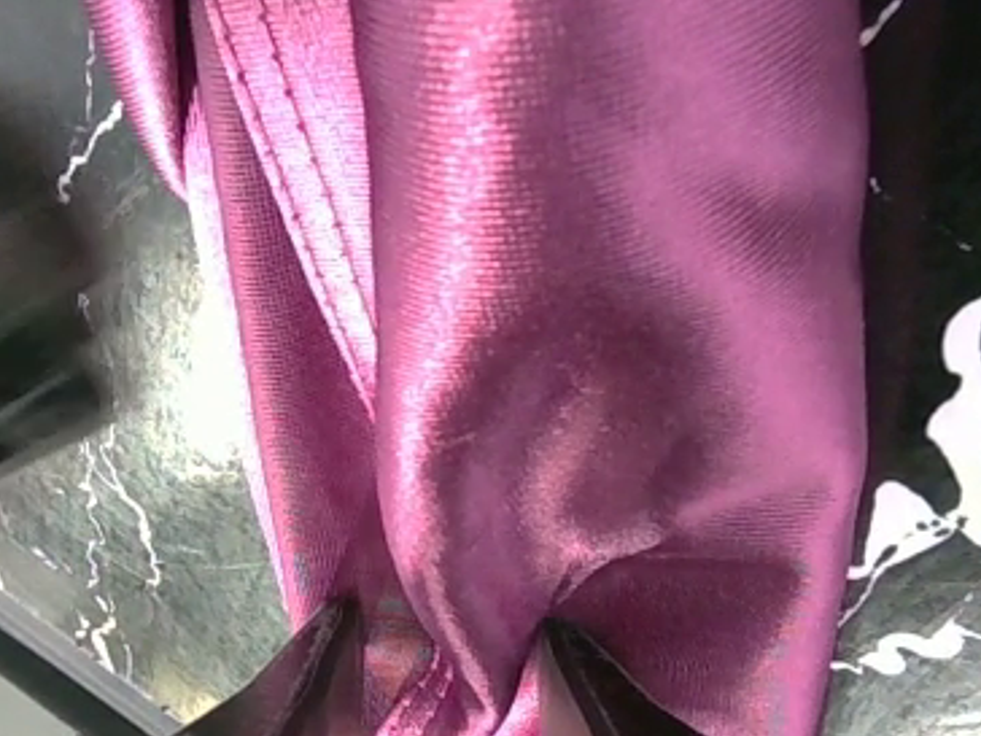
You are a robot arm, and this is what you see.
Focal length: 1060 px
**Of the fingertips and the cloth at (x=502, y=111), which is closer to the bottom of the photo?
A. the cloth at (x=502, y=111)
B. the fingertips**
B.

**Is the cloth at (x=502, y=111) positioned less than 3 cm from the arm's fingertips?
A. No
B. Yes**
A.

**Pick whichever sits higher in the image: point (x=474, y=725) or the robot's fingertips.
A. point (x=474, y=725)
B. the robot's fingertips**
B.

